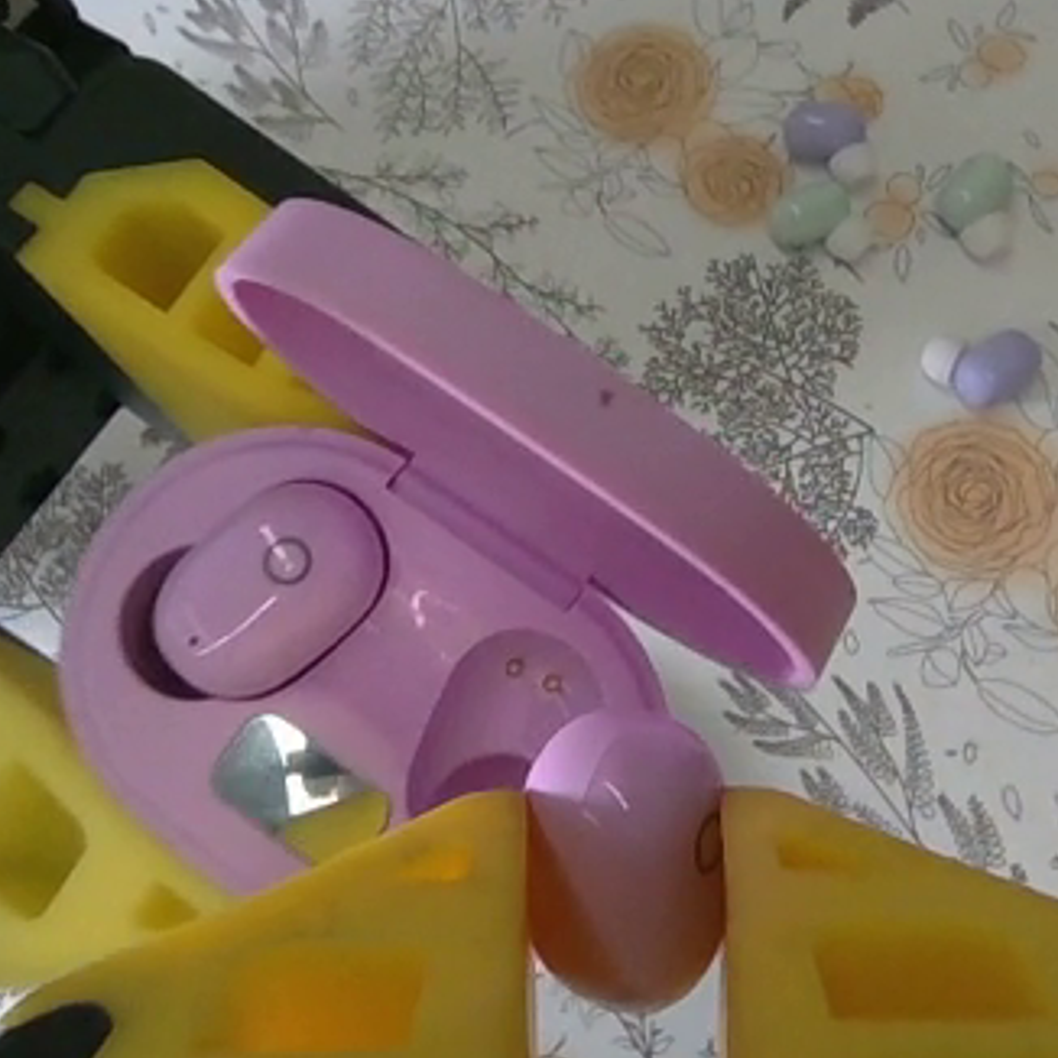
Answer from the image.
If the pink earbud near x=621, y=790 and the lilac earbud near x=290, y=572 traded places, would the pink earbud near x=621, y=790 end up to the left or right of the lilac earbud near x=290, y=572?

left

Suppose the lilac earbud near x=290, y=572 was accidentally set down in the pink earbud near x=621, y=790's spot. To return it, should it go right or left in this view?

left

